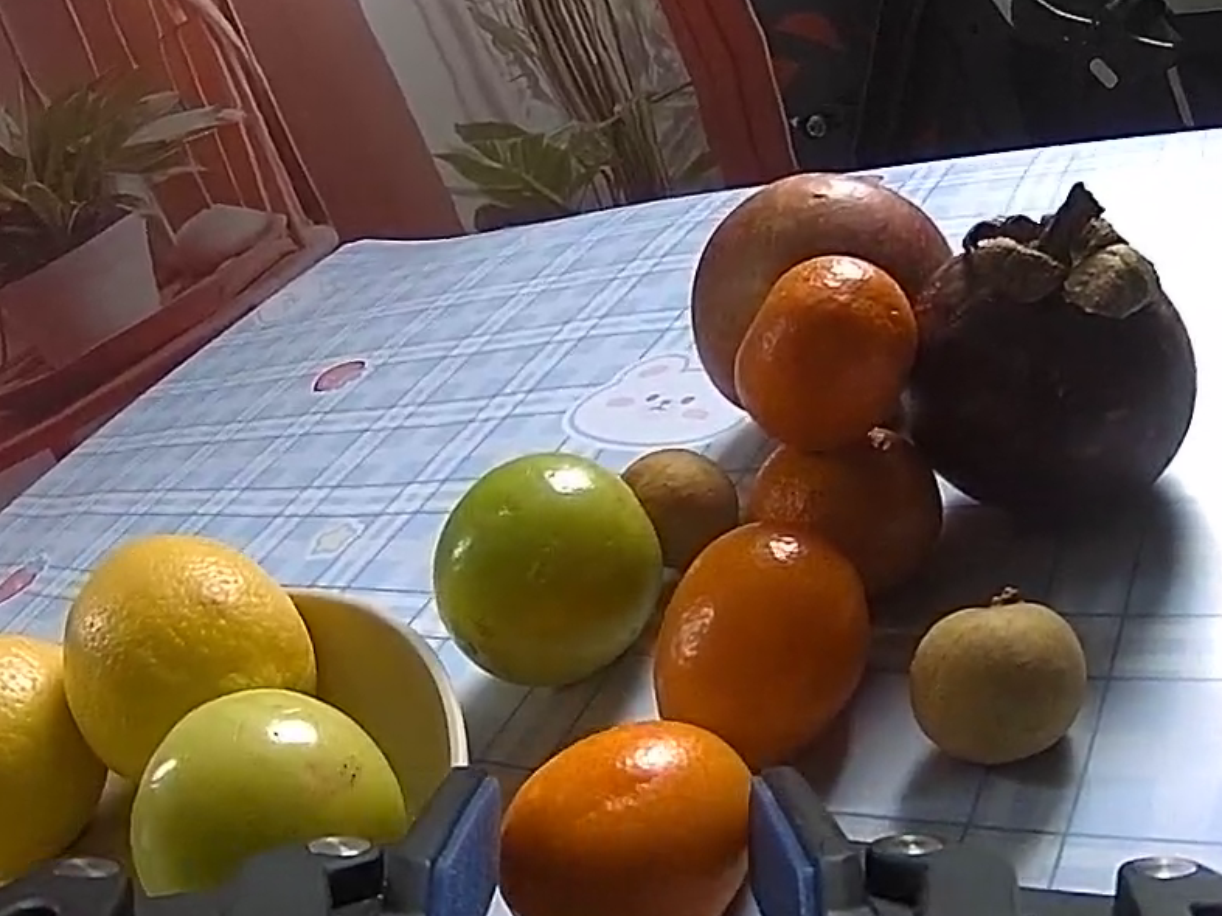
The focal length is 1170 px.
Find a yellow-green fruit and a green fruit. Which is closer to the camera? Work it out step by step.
Yellow-green fruit: pixel (999, 680), depth ≈ 16.8 cm
Green fruit: pixel (550, 575), depth ≈ 21.9 cm
Compare the depths: 16.8 < 21.9
Closer to the camera: yellow-green fruit
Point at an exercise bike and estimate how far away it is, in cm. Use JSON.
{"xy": [921, 22], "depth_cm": 105.1}
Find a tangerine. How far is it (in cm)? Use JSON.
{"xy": [620, 862], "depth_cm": 13.5}
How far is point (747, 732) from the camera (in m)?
0.188
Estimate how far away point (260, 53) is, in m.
0.896
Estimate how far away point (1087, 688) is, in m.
0.184
